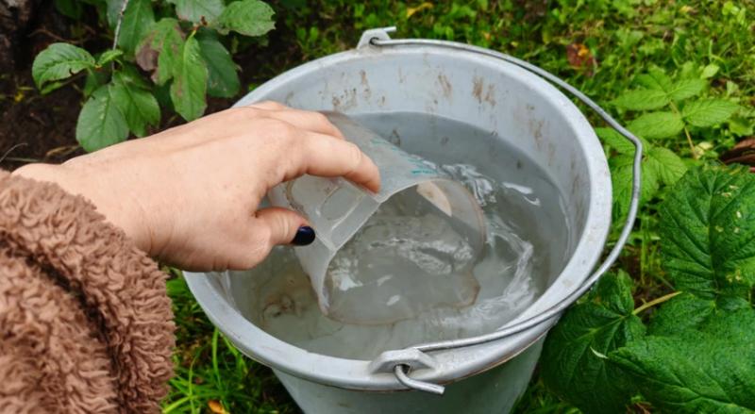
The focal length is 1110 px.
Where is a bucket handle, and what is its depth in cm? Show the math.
Position in the image: (552, 312)
Edges: (442, 391), (532, 66)
Apparent span = √((532 − 442)² + (391 − 66)²) = 337 px
Actual span ≈ 21.6 cm
Distance = focal length × actual span ÷ apparent span = 1110 × 21.6 ÷ 337 = 71.1 cm
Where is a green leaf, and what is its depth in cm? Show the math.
Position in the image: (190, 81)
Edges: (189, 120), (191, 36)
Apparent span = √((191 − 189)² + (120 − 36)²) = 84 px
Actual span ≈ 7.0 cm
Distance = focal length × actual span ÷ apparent span = 1110 × 7.0 ÷ 84 = 92.5 cm
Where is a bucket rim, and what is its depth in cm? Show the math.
Position in the image: (447, 359)
Edges: (246, 354), (606, 164)
Apparent span = √((606 − 246)² + (354 − 164)²) = 407 px
Actual span ≈ 27.5 cm
Distance = focal length × actual span ÷ apparent span = 1110 × 27.5 ÷ 407 = 75.0 cm
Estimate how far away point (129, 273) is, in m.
0.634
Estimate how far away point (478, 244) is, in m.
0.941
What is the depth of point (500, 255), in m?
0.947
